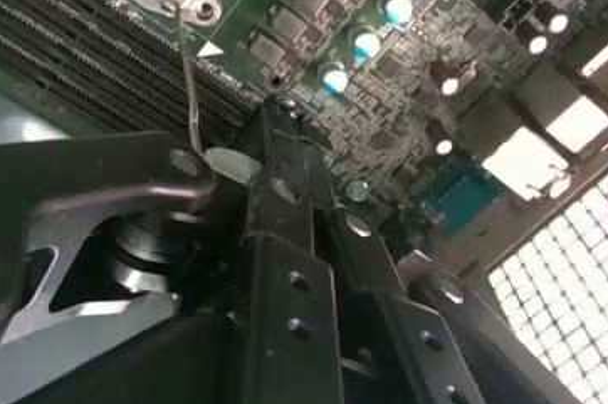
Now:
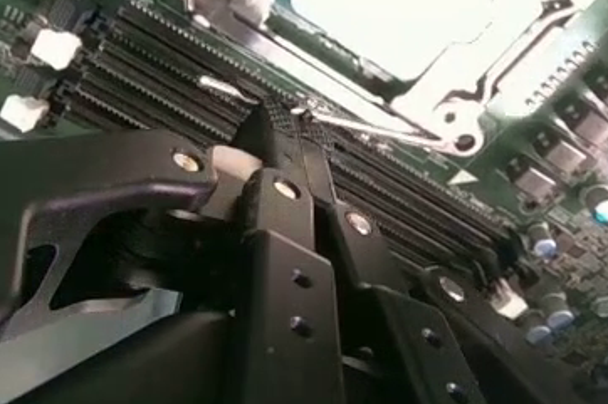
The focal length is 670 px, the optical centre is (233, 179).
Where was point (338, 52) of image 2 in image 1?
out of view
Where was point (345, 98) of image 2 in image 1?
out of view
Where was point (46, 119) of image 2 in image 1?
out of view
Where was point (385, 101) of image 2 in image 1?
out of view
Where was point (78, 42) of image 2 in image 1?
out of view
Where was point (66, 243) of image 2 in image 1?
on the gripper
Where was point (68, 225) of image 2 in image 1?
on the gripper
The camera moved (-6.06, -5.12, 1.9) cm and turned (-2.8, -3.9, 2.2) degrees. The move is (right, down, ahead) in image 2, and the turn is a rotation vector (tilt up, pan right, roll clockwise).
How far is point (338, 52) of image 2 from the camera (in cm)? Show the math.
Same point in image 1: out of view, so can't triangulate
Estimated depth ≈ 16.8 cm
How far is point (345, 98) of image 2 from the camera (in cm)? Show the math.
Same point in image 1: out of view, so can't triangulate
Estimated depth ≈ 17.7 cm
